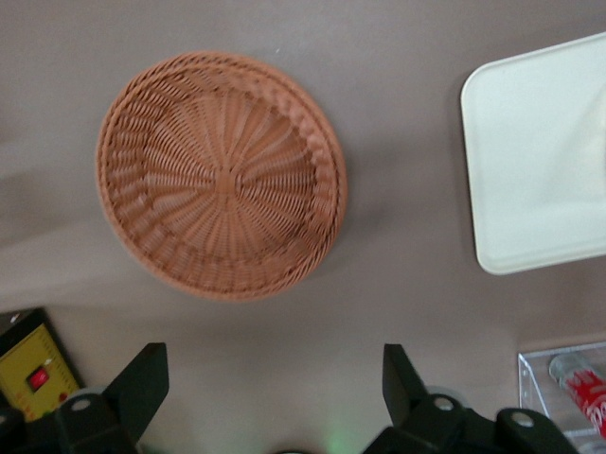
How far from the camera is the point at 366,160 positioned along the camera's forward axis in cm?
45.6

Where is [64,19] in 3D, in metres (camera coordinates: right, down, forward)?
(-0.275, -0.243, 0.418)

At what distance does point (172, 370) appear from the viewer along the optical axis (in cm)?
59.4

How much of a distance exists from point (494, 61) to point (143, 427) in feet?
1.535

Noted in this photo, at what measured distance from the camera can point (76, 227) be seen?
1.674ft

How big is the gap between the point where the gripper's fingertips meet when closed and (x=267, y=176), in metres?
0.317

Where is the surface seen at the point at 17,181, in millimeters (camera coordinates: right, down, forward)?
(-387, -68, 490)

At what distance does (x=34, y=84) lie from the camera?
444 mm

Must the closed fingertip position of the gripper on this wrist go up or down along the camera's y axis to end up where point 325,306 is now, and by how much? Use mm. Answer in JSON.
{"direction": "down", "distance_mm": 57}

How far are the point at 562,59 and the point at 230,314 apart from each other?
1.729 ft

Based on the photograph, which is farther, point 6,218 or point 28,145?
point 6,218

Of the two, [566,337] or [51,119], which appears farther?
[566,337]

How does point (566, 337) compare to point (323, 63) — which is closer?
point (323, 63)

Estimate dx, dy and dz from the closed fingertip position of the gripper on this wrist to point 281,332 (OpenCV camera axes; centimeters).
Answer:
(-2.4, 10.0, 39.2)

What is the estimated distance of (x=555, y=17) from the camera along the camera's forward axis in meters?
0.391

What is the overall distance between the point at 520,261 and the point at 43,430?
0.531 meters

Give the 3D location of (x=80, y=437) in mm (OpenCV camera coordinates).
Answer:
(-55, 50, 89)

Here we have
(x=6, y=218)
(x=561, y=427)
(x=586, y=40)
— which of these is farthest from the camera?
(x=561, y=427)

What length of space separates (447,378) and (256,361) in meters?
0.301

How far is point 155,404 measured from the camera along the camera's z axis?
0.135 meters

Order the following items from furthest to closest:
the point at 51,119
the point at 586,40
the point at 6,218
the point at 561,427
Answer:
the point at 561,427 → the point at 6,218 → the point at 51,119 → the point at 586,40

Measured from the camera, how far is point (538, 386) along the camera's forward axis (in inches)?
22.07

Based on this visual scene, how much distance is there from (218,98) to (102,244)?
270 millimetres

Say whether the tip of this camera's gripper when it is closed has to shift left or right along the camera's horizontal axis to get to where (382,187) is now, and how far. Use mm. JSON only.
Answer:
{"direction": "right", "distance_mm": 109}

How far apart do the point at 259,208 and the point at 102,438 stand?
0.393 meters

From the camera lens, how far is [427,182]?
462 mm

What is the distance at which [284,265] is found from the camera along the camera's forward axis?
1.553 ft
